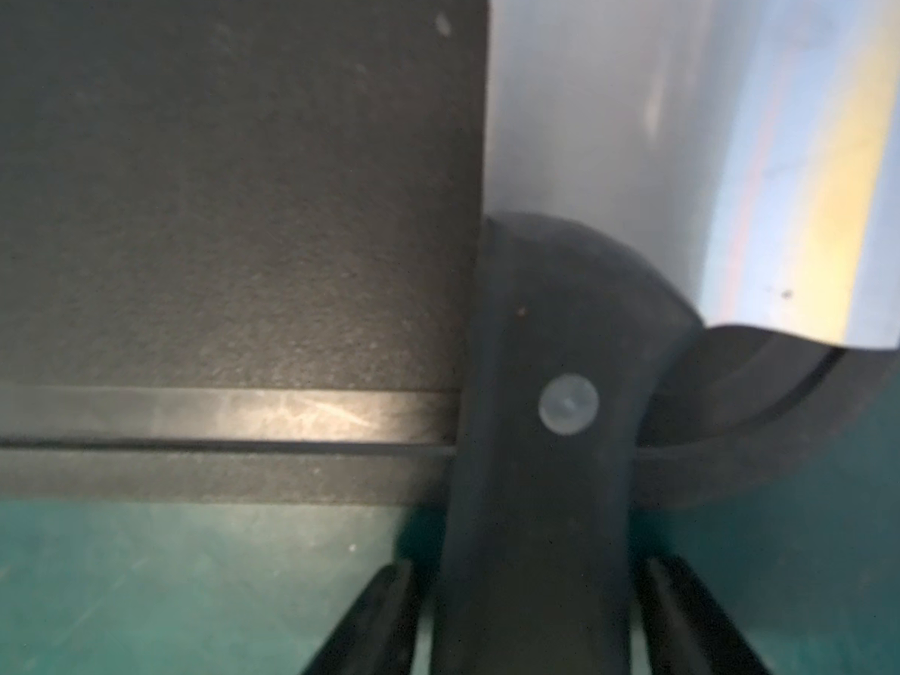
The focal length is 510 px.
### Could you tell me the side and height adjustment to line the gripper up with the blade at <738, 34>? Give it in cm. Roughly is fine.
3 cm right, 9 cm up.

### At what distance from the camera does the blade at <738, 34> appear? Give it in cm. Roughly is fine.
7 cm.

